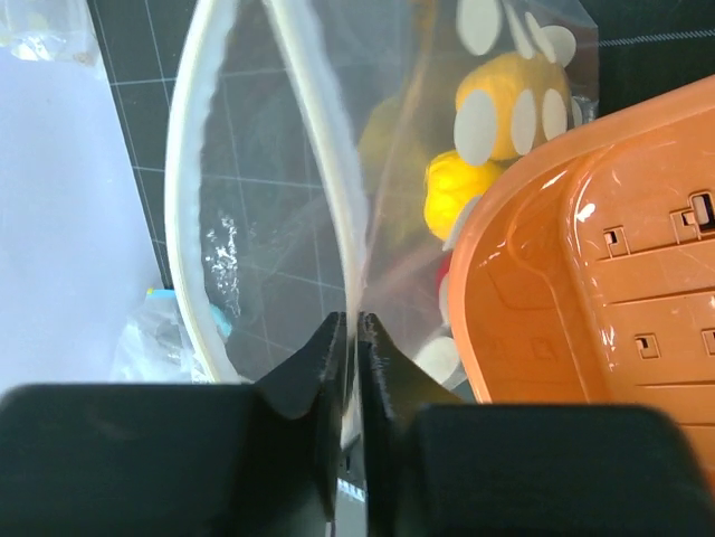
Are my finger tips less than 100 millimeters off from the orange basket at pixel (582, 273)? Nope
